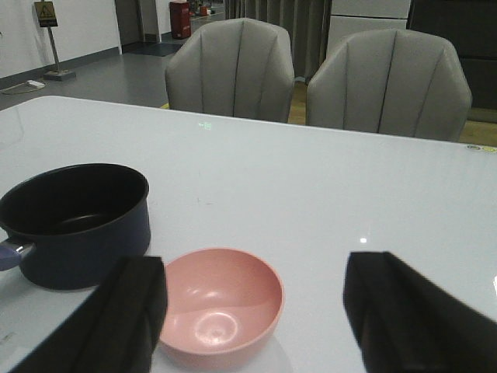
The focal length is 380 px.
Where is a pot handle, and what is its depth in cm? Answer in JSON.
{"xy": [14, 249], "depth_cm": 38.9}
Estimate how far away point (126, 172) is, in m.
0.53
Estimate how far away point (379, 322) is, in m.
0.08
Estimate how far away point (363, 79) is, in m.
1.25
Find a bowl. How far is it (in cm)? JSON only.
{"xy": [225, 293], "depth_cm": 41.8}
